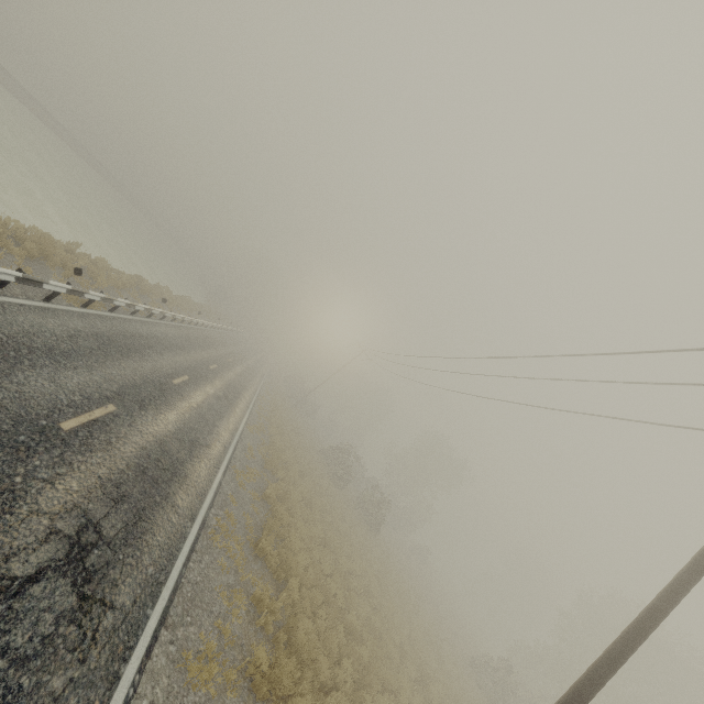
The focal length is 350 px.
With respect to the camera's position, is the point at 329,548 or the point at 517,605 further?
the point at 517,605

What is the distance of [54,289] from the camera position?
981cm

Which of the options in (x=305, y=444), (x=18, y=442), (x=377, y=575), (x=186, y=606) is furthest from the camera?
(x=305, y=444)

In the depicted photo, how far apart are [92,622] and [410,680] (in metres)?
14.7

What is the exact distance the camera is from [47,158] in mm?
30047

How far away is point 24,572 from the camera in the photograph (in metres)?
4.58

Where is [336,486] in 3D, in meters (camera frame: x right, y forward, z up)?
(-1.40, 30.89, -11.83)

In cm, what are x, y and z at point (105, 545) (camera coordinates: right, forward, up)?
(-419, 598, -328)

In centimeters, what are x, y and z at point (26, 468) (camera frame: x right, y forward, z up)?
(-524, 568, -187)

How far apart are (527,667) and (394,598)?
2341 cm

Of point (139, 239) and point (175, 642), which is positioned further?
point (139, 239)

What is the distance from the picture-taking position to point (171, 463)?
9.70 metres

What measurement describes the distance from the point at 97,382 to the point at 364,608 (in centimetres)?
1406

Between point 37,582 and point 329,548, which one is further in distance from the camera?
point 329,548

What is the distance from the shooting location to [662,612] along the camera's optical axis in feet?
18.5

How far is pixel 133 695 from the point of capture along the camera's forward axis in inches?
192

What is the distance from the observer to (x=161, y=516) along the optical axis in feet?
25.6

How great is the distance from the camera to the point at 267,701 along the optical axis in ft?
22.9

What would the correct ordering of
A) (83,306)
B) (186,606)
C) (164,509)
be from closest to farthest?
(186,606) < (164,509) < (83,306)

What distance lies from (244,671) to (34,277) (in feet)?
33.6

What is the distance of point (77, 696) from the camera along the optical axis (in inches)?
165
